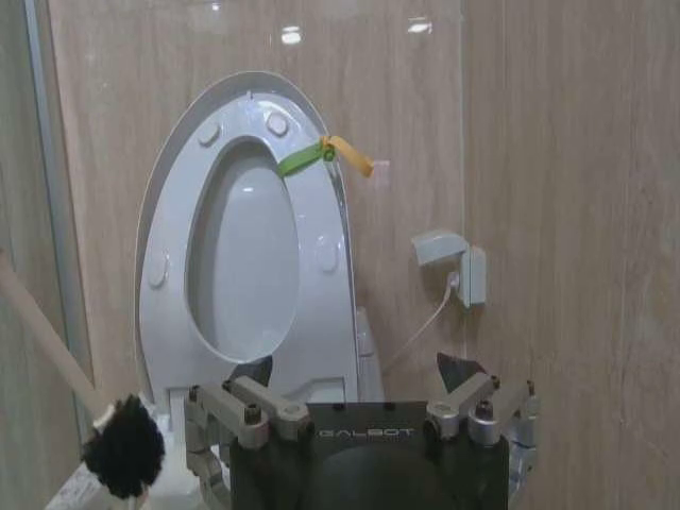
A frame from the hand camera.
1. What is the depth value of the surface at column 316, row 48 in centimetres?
87.9
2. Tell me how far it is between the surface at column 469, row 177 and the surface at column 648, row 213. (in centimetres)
52.7
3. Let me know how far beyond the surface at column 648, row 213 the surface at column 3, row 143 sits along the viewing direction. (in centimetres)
47.3
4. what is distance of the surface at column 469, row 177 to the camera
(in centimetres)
85.5
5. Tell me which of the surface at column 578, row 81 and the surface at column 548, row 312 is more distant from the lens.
surface at column 548, row 312
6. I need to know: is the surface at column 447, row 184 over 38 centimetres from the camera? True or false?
true
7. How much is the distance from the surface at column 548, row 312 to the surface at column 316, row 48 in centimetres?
70.1
